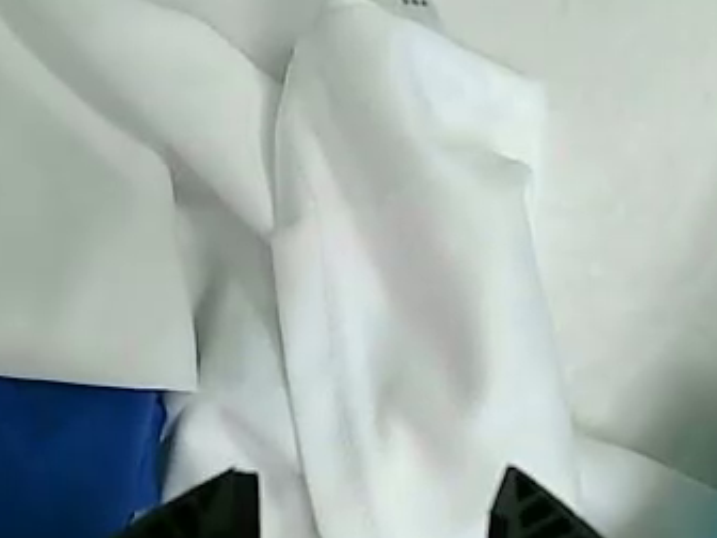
Is the surface at <464, 39> nearer the camera than the white shirt seen at <391, 280>, or is it the reverse? Answer in a sentence. The nearer to the camera, of the surface at <464, 39> and the white shirt seen at <391, 280>, is the white shirt seen at <391, 280>.
Is the surface at <90, 451> nearer the camera than the surface at <636, 86>, or is it the reverse? Answer in a sentence. The nearer to the camera, of the surface at <90, 451> and the surface at <636, 86>, is the surface at <90, 451>.
Is the surface at <598, 69> nearer the camera than the surface at <564, 440>, or is it the reverse? Answer in a sentence. The nearer to the camera, of the surface at <598, 69> and the surface at <564, 440>, is the surface at <564, 440>.
Tell me how far into the scene the surface at <692, 357> sits, measured from the camera. Answer in a sentence. The distance from the camera to the surface at <692, 357> is 0.241 m.
